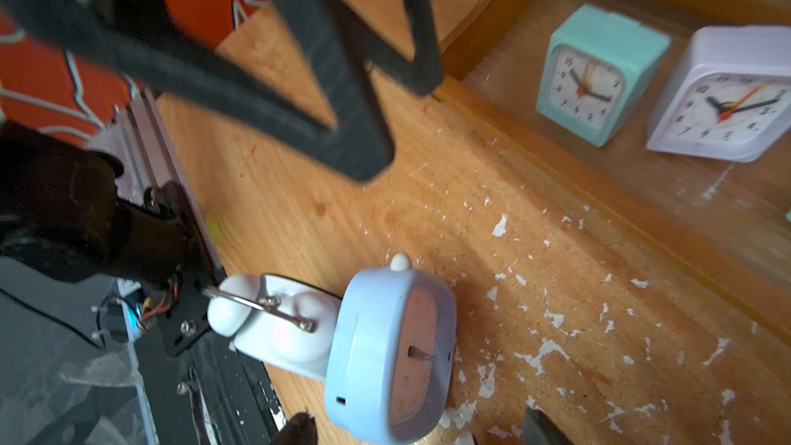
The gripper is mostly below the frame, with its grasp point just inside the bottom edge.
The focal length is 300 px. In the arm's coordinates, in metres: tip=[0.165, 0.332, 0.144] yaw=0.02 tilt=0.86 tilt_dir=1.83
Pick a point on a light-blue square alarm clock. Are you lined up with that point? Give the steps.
Light-blue square alarm clock: at (605, 54)
Spot straight below the gripper: (466, 401)
Error right in the image ≈ 0.101 m
Error up in the image ≈ 0.180 m
Image right, in the arm's axes = (cos(yaw), sin(yaw)) = (cos(0.02), sin(0.02)) = (1.000, 0.020)
Image up, in the arm's axes = (-sin(yaw), cos(yaw)) = (-0.020, 1.000)
Move = error right × image right + error up × image up = 0.101 × (1.000, 0.020) + 0.180 × (-0.020, 1.000) = (0.097, 0.182) m
New position = tip + move = (0.165, 0.332) + (0.097, 0.182) = (0.262, 0.514) m
Distance to move = √(0.097² + 0.182²) = 0.206 m
Lined up (within 0.02 m)? 0.206 ≥ 0.02, so no
